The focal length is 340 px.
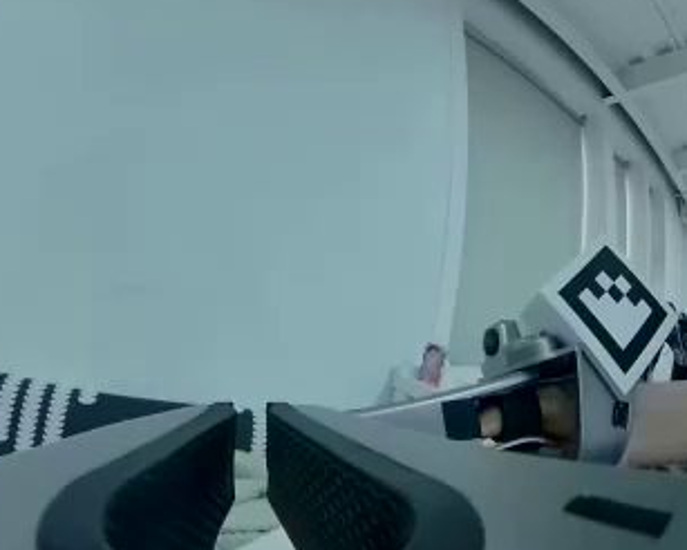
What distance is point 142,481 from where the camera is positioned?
6.1cm

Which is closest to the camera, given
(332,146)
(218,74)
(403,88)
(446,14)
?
(218,74)

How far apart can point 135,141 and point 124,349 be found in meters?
0.568

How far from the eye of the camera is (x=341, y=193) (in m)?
1.057

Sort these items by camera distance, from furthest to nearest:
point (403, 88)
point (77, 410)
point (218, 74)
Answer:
point (403, 88), point (218, 74), point (77, 410)

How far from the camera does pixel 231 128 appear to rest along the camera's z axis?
34.33 inches

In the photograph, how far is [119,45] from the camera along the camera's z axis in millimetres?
687

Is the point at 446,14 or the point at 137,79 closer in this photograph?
the point at 137,79

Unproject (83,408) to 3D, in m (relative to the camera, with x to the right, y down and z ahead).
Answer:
(-0.611, 0.352, 0.651)

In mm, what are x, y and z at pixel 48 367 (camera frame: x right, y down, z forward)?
(-734, 267, 647)

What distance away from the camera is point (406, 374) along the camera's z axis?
1169 millimetres

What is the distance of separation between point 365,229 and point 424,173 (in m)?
0.338

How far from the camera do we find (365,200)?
1103mm

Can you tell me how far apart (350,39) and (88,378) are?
1380 millimetres

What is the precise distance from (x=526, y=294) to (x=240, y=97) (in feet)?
5.484

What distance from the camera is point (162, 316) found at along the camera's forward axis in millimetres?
801

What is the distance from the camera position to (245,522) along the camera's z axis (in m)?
0.502

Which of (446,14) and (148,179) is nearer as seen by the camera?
(148,179)

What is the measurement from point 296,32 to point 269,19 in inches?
3.99

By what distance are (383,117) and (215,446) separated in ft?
3.996

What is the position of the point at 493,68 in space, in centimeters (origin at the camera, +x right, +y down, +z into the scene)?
(88.3, -110.2, 168.3)

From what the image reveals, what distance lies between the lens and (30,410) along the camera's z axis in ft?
1.869

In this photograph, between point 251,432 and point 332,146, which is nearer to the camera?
point 251,432
